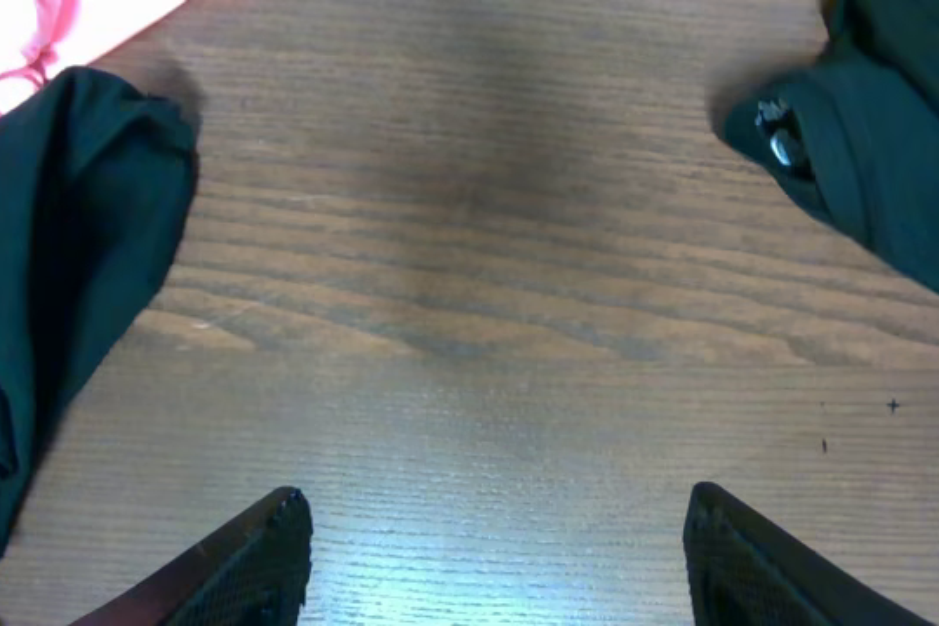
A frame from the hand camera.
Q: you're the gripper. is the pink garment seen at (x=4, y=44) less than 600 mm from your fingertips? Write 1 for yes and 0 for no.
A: 1
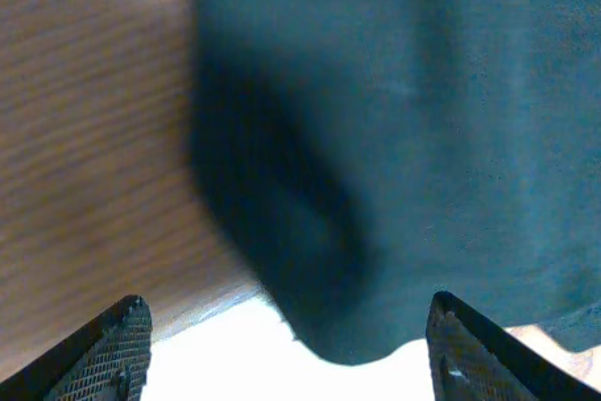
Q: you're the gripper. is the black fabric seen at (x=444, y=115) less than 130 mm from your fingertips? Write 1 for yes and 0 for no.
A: 1
